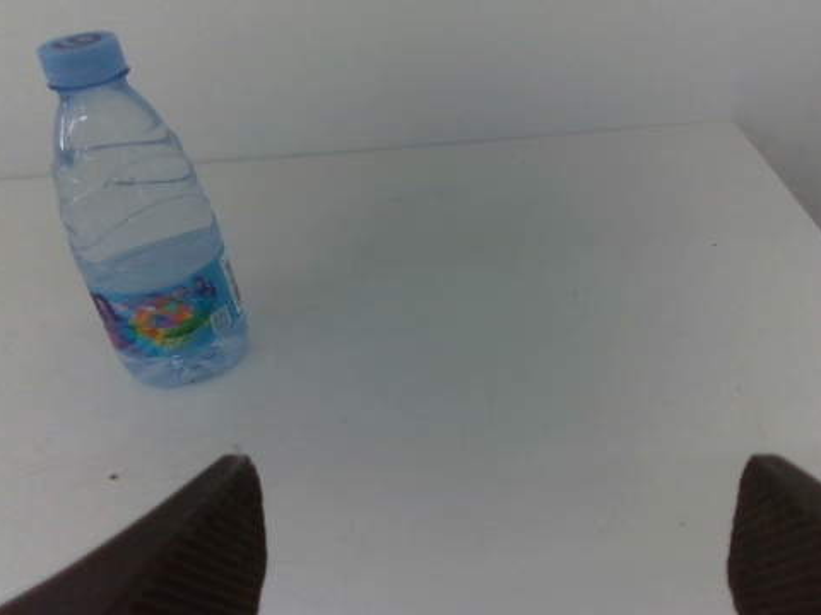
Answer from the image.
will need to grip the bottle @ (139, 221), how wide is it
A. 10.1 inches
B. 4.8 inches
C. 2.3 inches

C

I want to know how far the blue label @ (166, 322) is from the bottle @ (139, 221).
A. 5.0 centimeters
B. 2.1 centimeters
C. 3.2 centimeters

A

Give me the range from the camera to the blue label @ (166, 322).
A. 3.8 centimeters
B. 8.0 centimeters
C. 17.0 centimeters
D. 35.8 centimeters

D

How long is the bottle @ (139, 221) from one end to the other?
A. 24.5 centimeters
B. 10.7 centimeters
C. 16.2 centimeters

C

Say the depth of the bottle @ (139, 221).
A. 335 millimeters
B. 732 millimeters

A

